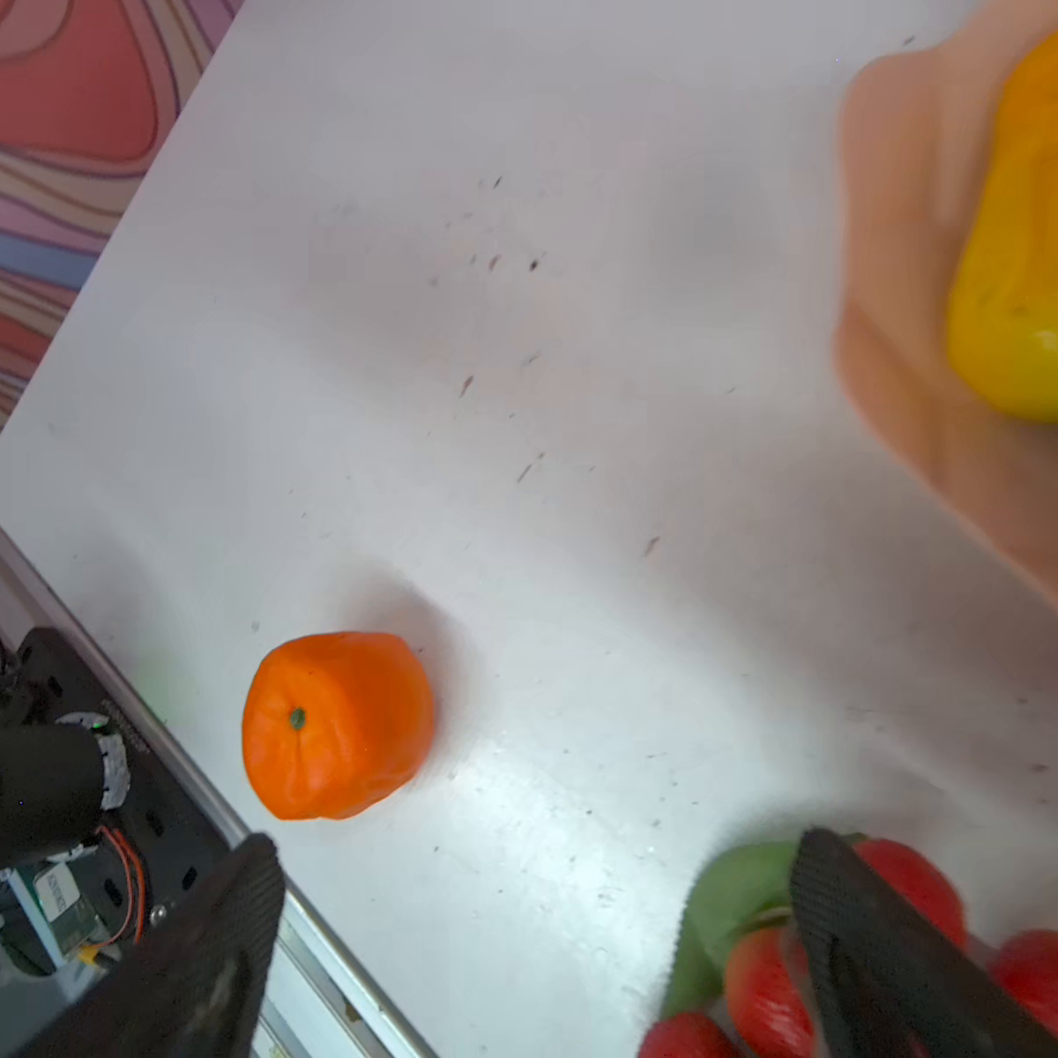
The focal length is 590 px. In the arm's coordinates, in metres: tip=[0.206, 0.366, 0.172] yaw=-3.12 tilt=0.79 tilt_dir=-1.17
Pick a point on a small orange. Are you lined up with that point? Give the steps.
Small orange: at (342, 696)
Where the gripper would land, going straight down: (663, 758)
Offset right in the picture ~ -0.108 m
Offset up in the picture ~ 0.023 m
Picture right, in the arm's axes = (cos(yaw), sin(yaw)) = (cos(-3.12), sin(-3.12)) = (-1.000, -0.022)
Picture up, in the arm's axes = (-sin(yaw), cos(yaw)) = (0.022, -1.000)
Move = offset right * picture right + offset up * picture up = -0.108 * (-1.000, -0.022) + 0.023 * (0.022, -1.000) = (0.109, -0.021) m
Goal = tip + move = (0.206, 0.366) + (0.109, -0.021) = (0.315, 0.345) m
Distance to move = sqrt(0.109**2 + (-0.021)**2) = 0.111 m
Lined up (within 0.02 m)? 0.111 >= 0.02, so no
